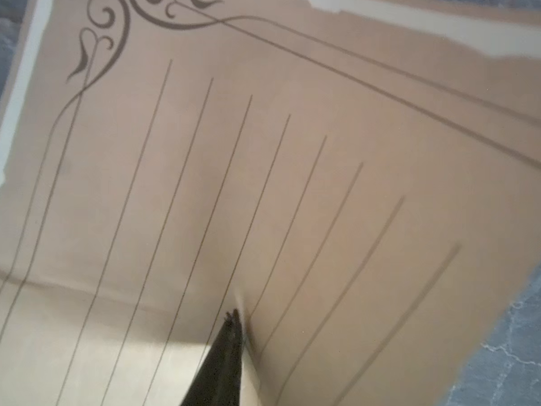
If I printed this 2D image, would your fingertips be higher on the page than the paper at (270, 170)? no
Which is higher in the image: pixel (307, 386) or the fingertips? the fingertips
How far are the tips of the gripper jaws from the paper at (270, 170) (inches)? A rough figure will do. 2 in
